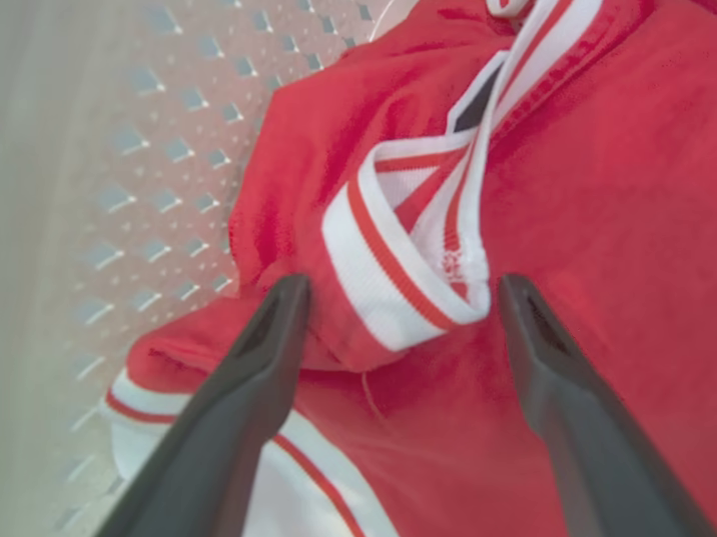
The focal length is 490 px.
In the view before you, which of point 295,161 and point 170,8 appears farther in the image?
point 295,161

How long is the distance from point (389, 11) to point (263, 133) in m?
0.063

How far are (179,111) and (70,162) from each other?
0.031 m

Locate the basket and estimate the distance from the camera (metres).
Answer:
[130, 108], 0.115 metres

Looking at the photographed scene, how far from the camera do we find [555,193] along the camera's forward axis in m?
0.117

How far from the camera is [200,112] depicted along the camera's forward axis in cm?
13.4

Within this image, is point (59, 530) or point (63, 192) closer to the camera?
point (63, 192)

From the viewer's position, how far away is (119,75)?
4.30 inches

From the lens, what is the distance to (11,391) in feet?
0.362

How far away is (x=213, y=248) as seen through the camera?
16.1 centimetres

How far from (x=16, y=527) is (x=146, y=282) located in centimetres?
6.2

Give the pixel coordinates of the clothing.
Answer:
[681, 258]

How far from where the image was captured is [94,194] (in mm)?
114

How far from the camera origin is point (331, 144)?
0.475ft

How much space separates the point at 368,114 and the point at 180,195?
0.057m

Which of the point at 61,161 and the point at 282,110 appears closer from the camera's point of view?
the point at 61,161

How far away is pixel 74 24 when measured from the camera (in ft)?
0.316

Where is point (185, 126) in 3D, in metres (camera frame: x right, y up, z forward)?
(-0.044, 0.037, 0.132)

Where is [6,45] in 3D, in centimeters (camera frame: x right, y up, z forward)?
(-5.9, 3.8, 8.7)
